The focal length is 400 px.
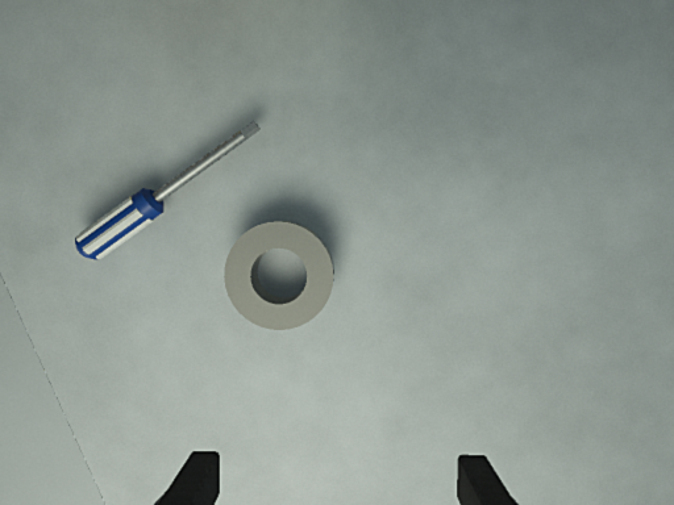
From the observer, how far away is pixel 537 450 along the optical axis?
25.4 centimetres

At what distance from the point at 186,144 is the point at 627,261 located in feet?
0.898

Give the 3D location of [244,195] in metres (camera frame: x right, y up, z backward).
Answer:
(-0.056, 0.034, -0.243)

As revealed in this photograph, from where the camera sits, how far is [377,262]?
24.5cm

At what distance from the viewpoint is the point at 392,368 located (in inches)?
9.87

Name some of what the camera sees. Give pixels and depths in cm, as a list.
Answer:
- screwdriver [148, 204]: 22.6 cm

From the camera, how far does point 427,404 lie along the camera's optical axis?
25.2 cm

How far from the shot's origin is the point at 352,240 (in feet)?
0.802

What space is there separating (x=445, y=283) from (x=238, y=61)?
18.0 centimetres

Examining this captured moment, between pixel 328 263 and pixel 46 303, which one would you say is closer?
pixel 328 263

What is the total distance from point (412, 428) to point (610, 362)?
128mm

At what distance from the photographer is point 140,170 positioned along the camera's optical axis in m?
0.242

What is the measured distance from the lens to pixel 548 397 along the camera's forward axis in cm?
25.1

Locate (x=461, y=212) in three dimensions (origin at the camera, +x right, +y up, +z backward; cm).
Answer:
(7.5, 2.4, -24.2)

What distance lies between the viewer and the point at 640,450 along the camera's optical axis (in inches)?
9.96

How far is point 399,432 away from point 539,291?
0.402ft

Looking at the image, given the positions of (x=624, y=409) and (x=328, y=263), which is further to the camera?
(x=624, y=409)
